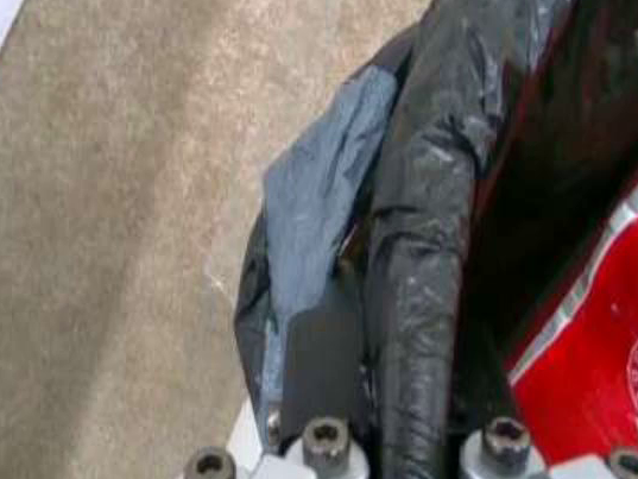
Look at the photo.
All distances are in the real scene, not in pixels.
line length point (63, 335) to point (473, 170)	37 centimetres.
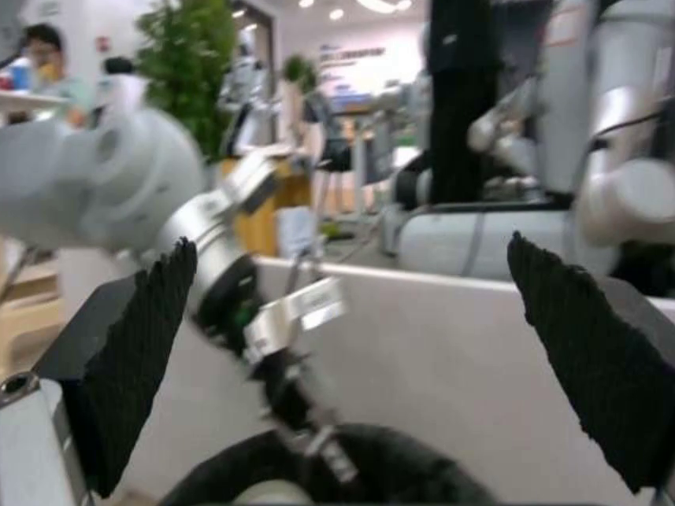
line length point (419, 107) to point (451, 128)	74 centimetres.
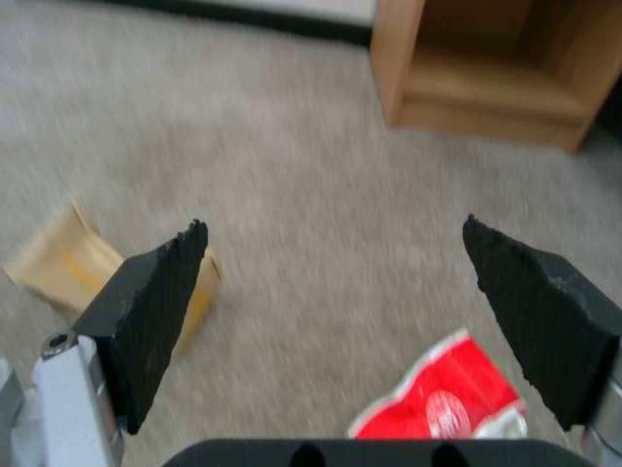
line length the red wrapper at (447, 395) to point (79, 351)	31 centimetres.
